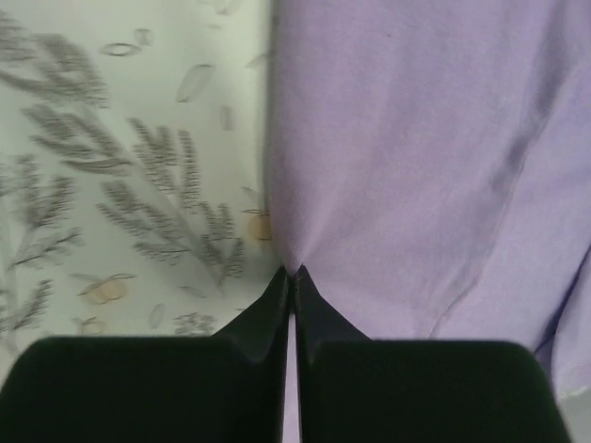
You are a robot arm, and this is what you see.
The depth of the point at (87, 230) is 0.116 m.
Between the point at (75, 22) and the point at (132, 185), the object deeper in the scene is the point at (132, 185).
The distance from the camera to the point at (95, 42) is 0.090 m.
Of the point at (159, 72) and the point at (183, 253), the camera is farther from the point at (183, 253).
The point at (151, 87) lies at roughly 0.099 m from the camera.
